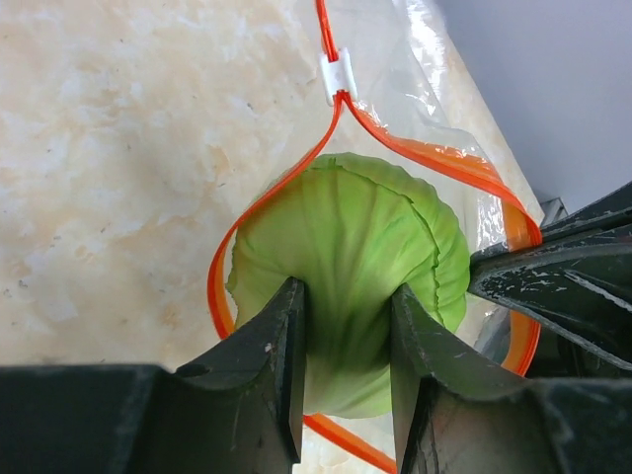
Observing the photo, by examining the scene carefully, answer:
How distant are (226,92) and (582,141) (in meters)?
0.52

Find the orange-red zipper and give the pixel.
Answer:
(248, 212)

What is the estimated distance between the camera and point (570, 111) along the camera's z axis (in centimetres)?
56.9

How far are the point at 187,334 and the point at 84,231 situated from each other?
8.1 centimetres

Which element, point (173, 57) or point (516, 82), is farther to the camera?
point (516, 82)

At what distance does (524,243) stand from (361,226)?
71 millimetres

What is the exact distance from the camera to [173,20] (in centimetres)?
31.2

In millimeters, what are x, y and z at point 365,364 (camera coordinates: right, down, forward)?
(16, 41, 136)

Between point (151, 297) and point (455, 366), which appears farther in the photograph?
point (151, 297)

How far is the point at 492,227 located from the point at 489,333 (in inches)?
12.43

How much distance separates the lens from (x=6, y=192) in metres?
0.23

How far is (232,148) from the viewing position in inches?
12.33

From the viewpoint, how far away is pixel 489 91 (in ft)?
2.04

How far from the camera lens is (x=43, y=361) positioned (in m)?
0.22

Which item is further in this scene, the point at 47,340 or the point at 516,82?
the point at 516,82

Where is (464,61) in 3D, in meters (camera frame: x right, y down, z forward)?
(0.224, -0.264, 0.625)

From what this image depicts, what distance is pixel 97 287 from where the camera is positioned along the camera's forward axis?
0.782ft

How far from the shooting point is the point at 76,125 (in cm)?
25.4
